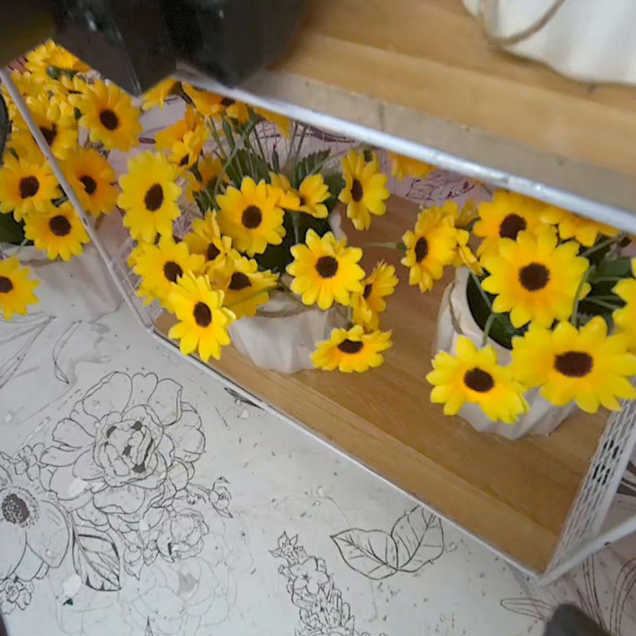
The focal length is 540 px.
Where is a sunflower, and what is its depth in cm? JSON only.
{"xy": [467, 378], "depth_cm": 21.9}
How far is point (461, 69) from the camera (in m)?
0.138
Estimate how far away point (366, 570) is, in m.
0.318
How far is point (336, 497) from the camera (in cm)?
34.1
